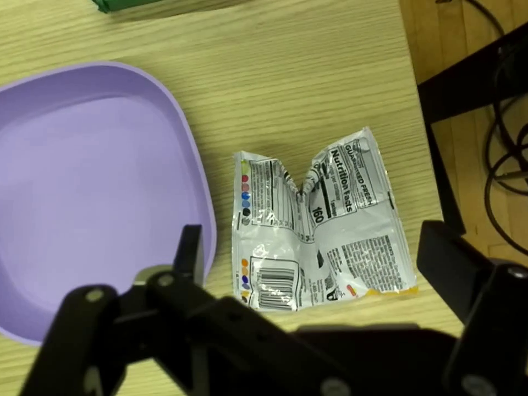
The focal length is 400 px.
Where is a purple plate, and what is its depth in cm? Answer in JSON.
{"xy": [71, 185], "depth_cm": 30.3}
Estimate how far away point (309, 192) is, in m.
0.257
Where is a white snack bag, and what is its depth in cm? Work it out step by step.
Position in the image: (321, 246)
Edges: (232, 238), (394, 207)
Size in pixels = sqrt((394 - 232)^2 + (238 - 207)^2) = 165 px
Physical size ≈ 11.0 cm
Depth = focal length * physical size / size in pixels = 400 * 11.0 / 165 = 26.7 cm
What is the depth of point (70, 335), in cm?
9.1
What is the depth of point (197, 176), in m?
0.285
